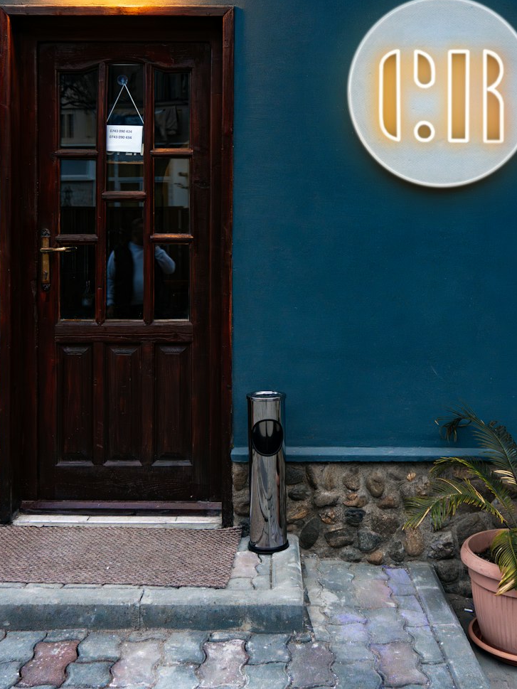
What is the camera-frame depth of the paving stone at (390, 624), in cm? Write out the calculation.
Edge pixels: (367, 629), (405, 630)
Physical size parallel to the image plane ≈ 17.7 cm
Size in pixels = √((405 − 367)² + (630 − 629)²) = 38 px
Focal length ≈ 740 px
Depth = focal length × physical size / size in pixels = 740 × 17.7 / 38 = 344.7 cm
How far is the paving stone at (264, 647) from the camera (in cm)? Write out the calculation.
Edge pixels: (245, 649), (287, 649)
Physical size parallel to the image plane ≈ 18.0 cm
Size in pixels = 287 − 245 = 42 px
Depth = focal length × physical size / size in pixels = 740 × 18.0 / 42 = 317.1 cm
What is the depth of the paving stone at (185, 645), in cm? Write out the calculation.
Edge pixels: (163, 647), (202, 647)
Physical size parallel to the image plane ≈ 16.9 cm
Size in pixels = 202 − 163 = 39 px
Depth = focal length × physical size / size in pixels = 740 × 16.9 / 39 = 320.7 cm
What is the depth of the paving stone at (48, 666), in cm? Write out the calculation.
Edge pixels: (20, 685), (77, 641)
Physical size parallel to the image plane ≈ 30.4 cm
Size in pixels = √((77 − 20)² + (685 − 641)²) = 72 px
Depth = focal length × physical size / size in pixels = 740 × 30.4 / 72 = 312.4 cm
